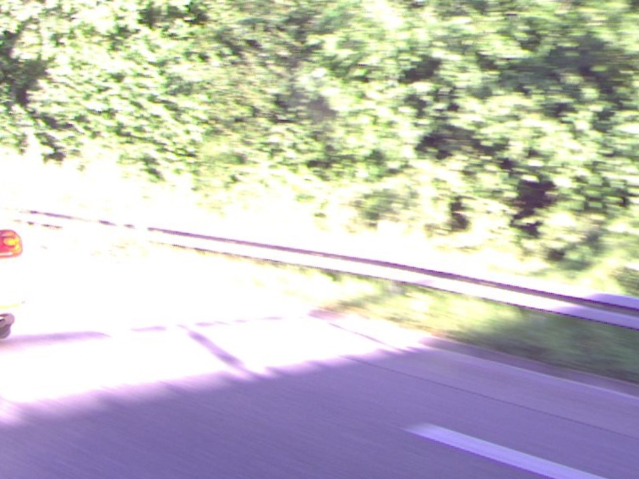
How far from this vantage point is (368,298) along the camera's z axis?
407 inches

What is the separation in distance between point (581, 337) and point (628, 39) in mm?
4568

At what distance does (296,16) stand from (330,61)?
1.35m

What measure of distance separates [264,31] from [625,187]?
816 centimetres

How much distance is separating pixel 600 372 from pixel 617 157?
482cm

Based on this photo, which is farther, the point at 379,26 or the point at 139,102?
the point at 139,102

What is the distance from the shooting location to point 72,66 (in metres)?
21.3

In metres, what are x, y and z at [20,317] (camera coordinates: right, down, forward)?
(-1.77, 0.45, 5.67)

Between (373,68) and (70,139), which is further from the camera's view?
(70,139)

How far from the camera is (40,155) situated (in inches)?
844

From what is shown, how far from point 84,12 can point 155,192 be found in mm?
5811

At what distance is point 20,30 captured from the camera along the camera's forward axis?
21.8 meters

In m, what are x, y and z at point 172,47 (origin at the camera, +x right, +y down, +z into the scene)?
(-2.97, -3.88, 18.49)

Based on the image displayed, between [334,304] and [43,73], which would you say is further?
[43,73]

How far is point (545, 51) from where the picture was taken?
13.0 meters

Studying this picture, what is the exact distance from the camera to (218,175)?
17281 mm

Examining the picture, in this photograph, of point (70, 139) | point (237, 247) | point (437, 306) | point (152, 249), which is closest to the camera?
point (437, 306)

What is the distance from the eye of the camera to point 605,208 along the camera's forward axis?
1181cm

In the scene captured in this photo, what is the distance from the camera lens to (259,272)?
11822 millimetres

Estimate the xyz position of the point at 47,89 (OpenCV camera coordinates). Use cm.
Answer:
(-601, -333, 2084)

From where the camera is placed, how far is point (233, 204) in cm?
1531

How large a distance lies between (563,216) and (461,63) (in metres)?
3.12

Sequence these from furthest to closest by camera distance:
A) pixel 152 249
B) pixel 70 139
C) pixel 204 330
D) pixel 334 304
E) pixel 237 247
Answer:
pixel 70 139 → pixel 152 249 → pixel 237 247 → pixel 334 304 → pixel 204 330
